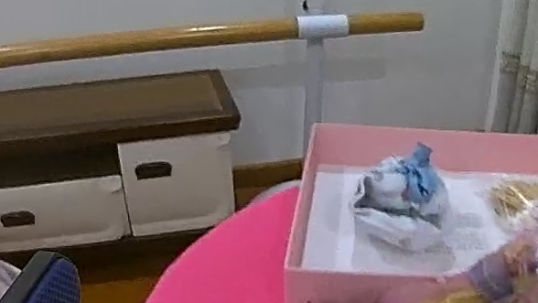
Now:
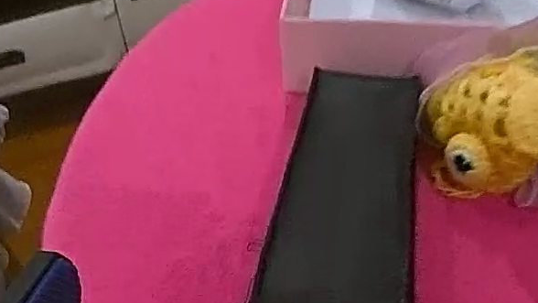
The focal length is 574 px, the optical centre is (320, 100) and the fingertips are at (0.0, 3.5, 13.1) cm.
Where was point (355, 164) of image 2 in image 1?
out of view
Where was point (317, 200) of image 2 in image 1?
out of view
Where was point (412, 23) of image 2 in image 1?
[378, 271]
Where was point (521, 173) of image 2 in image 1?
out of view
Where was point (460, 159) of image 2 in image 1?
out of view
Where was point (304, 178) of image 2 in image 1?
out of view
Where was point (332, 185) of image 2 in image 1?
out of view
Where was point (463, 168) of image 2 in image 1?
out of view
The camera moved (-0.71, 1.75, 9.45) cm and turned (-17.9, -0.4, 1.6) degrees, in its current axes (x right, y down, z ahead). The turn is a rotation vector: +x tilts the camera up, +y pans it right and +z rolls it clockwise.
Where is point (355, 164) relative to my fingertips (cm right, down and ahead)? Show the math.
Same point in image 1: out of view, so can't triangulate
Estimated depth ≈ 29.1 cm
Right of the camera = (x − centre x) × depth / focal length = (355 − 320) × 29.1 / 574 = 1.8 cm
Down from the camera = (y − centre y) × depth / focal length = (164 − 100) × 29.1 / 574 = 3.2 cm
From the fingertips = (right, down, depth) − fingertips = (1.8, 3.2, 29.1) − (0.0, 3.5, 13.1) = (1.8, -0.3, 16.0) cm
Between the fingers? no
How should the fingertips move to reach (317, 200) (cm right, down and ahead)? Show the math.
Same point in image 1: out of view, so can't triangulate
Estimated depth ≈ 27.4 cm
Right of the camera = (x − centre x) × depth / focal length = (317 − 320) × 27.4 / 574 = -0.1 cm
Down from the camera = (y − centre y) × depth / focal length = (200 − 100) × 27.4 / 574 = 4.8 cm
From the fingertips = (right, down, depth) − fingertips = (-0.1, 4.8, 27.4) − (0.0, 3.5, 13.1) = (-0.1, 1.3, 14.3) cm
Between the fingers? no
